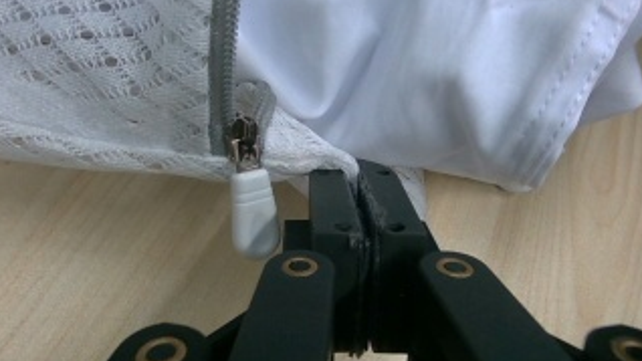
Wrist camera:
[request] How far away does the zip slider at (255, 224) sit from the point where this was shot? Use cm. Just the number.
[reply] 8.4
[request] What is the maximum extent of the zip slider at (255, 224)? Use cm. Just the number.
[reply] 2.9
